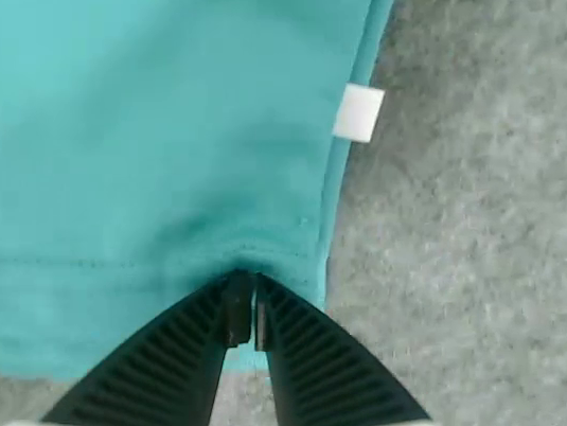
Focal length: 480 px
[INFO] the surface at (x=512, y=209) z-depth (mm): 145
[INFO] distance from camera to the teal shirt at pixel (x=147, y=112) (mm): 121
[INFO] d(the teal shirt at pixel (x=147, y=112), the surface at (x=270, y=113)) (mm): 31
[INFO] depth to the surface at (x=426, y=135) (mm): 136
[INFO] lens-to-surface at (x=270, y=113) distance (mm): 122
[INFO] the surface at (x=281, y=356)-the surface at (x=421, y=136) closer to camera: surface at (x=281, y=356)
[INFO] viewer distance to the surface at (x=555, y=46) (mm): 131
